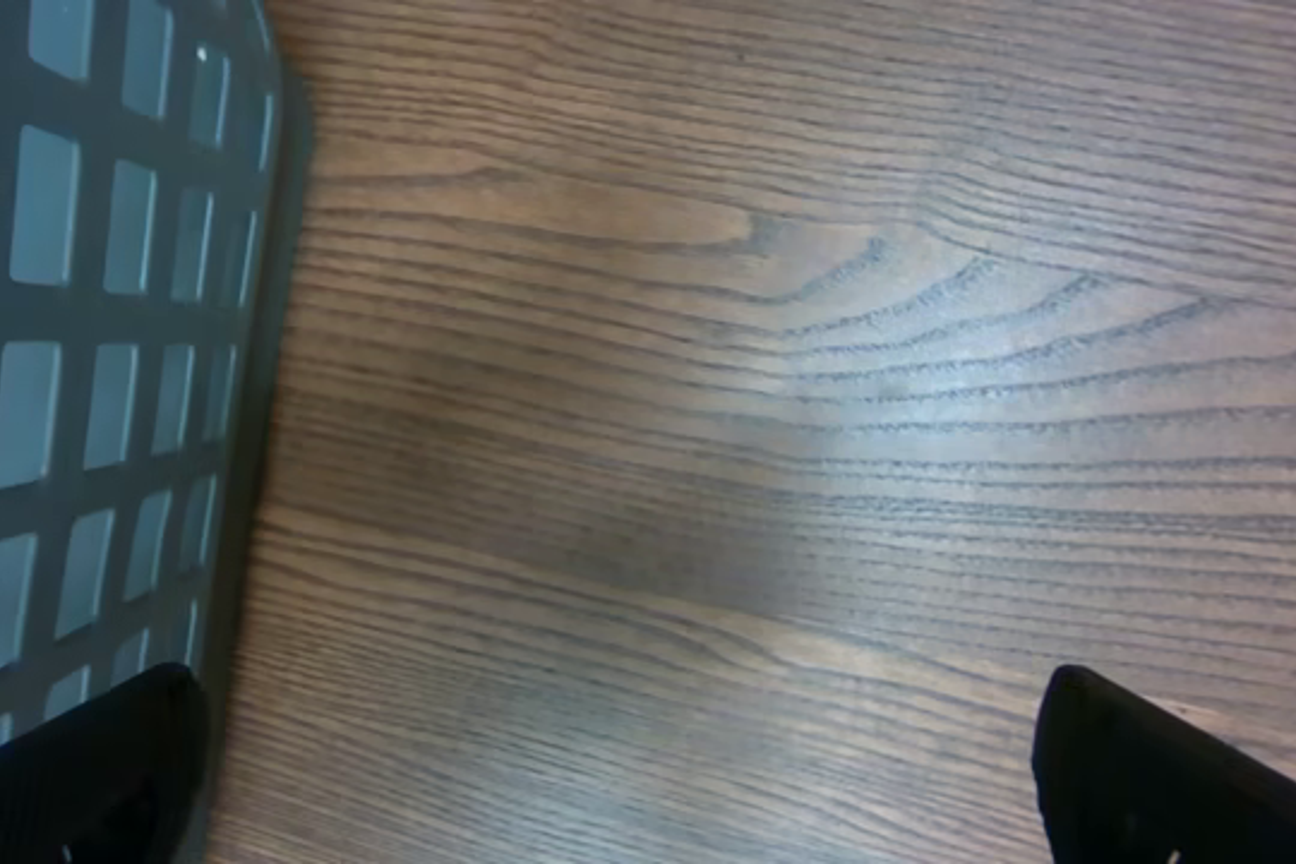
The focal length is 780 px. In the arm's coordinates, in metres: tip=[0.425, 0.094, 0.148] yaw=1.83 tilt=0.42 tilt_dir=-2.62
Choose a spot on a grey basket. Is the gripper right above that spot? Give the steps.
Grey basket: pixel (73, 193)
Where the gripper would land: (664, 514)
Offset right in the picture ≈ -0.104 m
Offset up in the picture ≈ 0.074 m
Picture right, in the arm's axes = (cos(yaw), sin(yaw)) = (cos(1.83), sin(1.83)) = (-0.256, 0.967)
Picture up, in the arm's axes = (-sin(yaw), cos(yaw)) = (-0.967, -0.256)
Move = offset right × picture right + offset up × picture up = -0.104 × (-0.256, 0.967) + 0.074 × (-0.967, -0.256) = (-0.045, -0.120) m
New position = tip + move = (0.425, 0.094) + (-0.045, -0.120) = (0.380, -0.026) m
Distance to move = √((-0.045)² + (-0.120)²) = 0.128 m
Lined up (within 0.02 m)? 0.128 ≥ 0.02, so no
